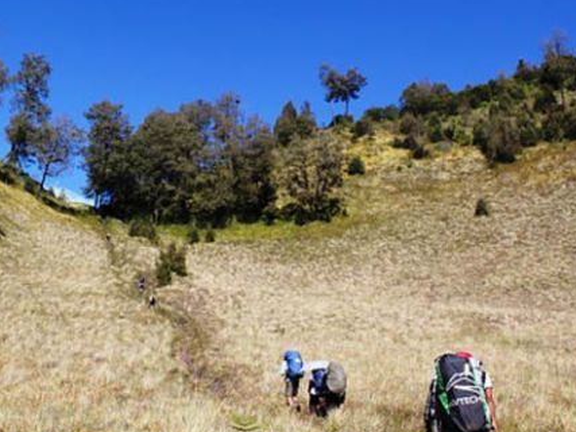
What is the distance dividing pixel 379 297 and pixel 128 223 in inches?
1439

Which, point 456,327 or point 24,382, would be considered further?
point 456,327

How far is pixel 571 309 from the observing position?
106 feet

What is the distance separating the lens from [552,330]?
2399cm

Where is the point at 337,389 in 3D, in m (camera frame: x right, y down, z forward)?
(0.98, 3.46, 10.60)

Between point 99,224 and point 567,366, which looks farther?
point 99,224

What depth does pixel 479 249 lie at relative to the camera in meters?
48.9

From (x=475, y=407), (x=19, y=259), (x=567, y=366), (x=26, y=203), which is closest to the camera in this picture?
(x=475, y=407)

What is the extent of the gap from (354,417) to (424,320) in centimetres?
1841

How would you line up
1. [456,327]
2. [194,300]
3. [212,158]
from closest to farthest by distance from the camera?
[456,327], [194,300], [212,158]

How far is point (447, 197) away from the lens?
62626 millimetres

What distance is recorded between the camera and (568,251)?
4448 centimetres

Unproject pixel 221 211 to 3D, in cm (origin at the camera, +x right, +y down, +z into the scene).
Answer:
(-787, -52, 6262)

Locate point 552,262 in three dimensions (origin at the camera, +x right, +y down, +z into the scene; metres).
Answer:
(20.30, 3.67, 42.96)

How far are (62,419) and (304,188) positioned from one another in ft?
178

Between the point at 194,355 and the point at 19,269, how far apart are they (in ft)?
72.0

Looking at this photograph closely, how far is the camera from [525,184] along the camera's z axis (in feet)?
200

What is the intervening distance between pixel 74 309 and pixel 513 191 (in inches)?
1946

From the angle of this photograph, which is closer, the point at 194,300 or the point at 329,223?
the point at 194,300

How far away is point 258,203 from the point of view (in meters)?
63.3

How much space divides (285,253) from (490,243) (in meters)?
18.7

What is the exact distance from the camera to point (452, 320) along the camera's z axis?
2752cm

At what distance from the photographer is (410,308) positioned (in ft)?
106
